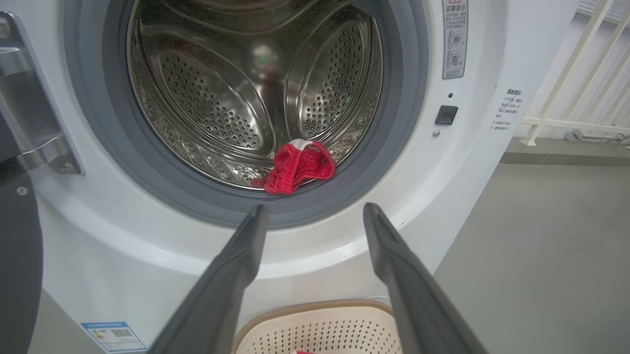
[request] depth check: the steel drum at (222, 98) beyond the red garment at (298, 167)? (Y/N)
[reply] Y
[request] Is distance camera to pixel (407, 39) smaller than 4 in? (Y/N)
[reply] N
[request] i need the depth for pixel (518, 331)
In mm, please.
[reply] roughly 546 mm
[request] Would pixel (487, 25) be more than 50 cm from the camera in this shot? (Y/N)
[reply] N
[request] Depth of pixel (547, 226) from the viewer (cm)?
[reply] roughly 89.8 cm
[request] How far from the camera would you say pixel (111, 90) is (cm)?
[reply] roughly 20.7 cm
